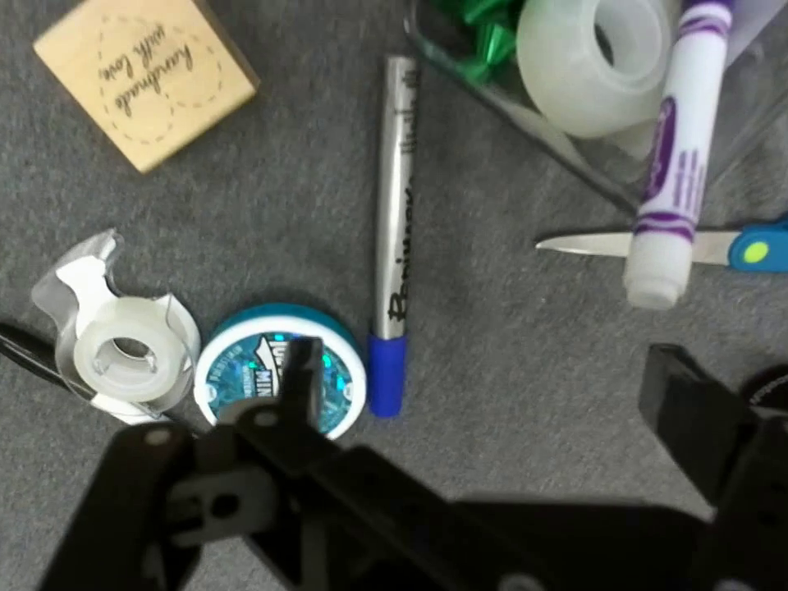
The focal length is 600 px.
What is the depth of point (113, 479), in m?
0.095
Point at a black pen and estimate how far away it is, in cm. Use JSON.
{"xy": [22, 352], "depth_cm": 26.9}
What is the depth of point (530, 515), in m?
0.092
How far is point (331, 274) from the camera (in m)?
0.268
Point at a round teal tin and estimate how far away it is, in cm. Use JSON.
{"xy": [231, 371], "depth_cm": 27.1}
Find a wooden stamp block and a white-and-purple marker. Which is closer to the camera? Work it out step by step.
Wooden stamp block: at (139, 78), depth ≈ 20.0 cm
White-and-purple marker: at (684, 148), depth ≈ 15.5 cm
Depths: 15.5 < 20.0
Answer: white-and-purple marker
